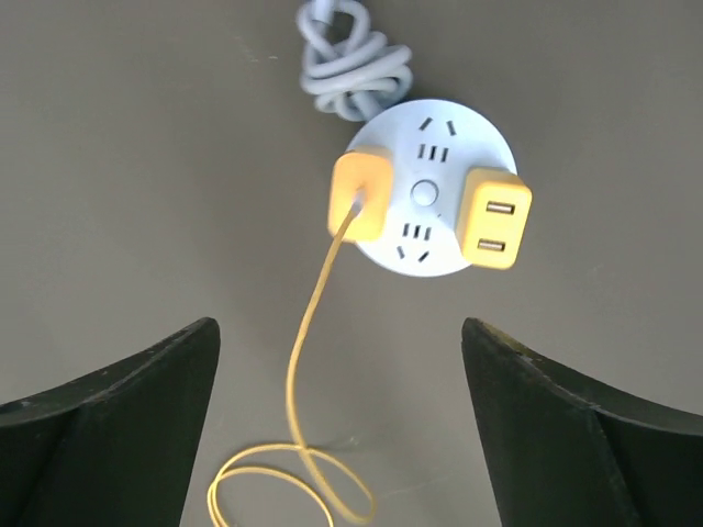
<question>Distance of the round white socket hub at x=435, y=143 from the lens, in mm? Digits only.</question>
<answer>231</answer>
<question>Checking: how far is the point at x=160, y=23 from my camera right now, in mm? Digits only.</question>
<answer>270</answer>
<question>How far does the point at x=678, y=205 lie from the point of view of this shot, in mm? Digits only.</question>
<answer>248</answer>
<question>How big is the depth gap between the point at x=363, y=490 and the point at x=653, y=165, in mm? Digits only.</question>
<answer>121</answer>
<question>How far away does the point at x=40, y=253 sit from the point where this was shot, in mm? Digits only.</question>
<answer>348</answer>
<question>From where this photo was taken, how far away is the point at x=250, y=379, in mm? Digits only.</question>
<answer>349</answer>
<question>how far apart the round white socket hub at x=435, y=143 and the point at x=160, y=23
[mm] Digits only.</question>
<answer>192</answer>
